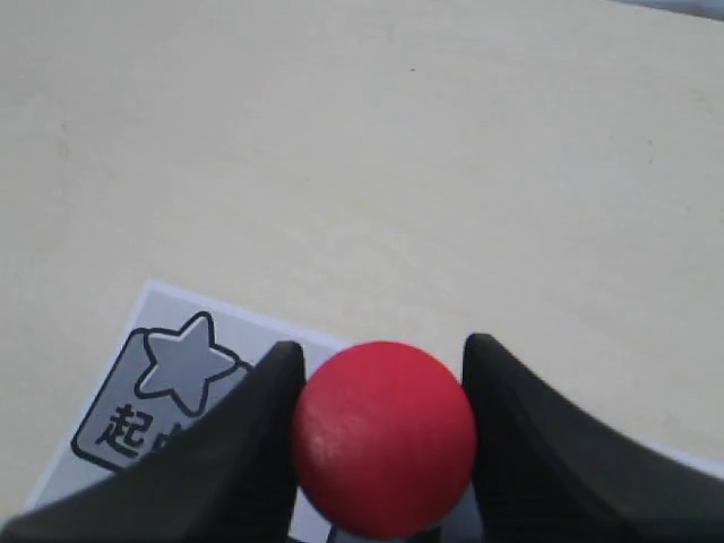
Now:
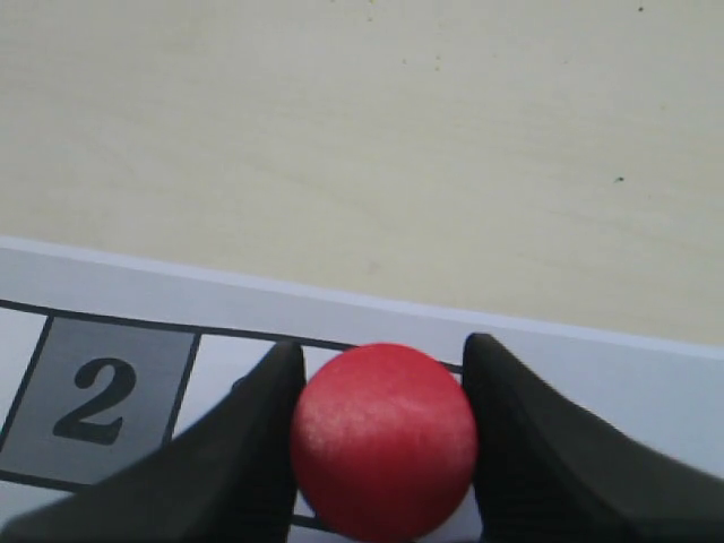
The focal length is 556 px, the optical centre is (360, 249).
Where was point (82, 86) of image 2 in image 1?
[383, 199]
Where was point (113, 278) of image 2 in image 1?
hidden
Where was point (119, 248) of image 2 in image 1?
hidden
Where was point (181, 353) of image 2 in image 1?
hidden
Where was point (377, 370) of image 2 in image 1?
moved
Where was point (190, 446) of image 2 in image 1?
on the gripper
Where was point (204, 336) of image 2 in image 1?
hidden
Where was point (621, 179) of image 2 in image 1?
out of view
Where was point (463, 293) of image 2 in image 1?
out of view
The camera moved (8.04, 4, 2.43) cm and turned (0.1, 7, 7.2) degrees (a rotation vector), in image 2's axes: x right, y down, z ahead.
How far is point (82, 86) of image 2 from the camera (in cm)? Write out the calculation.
In image 1: (383, 199)
Lens distortion: small
Without the rotation = (383, 199) rotated by (-0.1, -7, -7.2) degrees = (309, 202)
Disparity in x = 309 - 82 = 227 px
Pixels from centre = 309 - 360 = -51 px
Depth = (focal length × move right - pixels from centre × move ahead) / disparity = (556 × 8.04 - (-51) × 2.43) / 227 = (4470.24 - (-123.93)) / 227 = 4594.17 / 227 = 20.2 cm
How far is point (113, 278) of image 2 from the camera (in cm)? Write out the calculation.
In image 1: hidden, so can't triangulate
Depth ≈ 17.4 cm
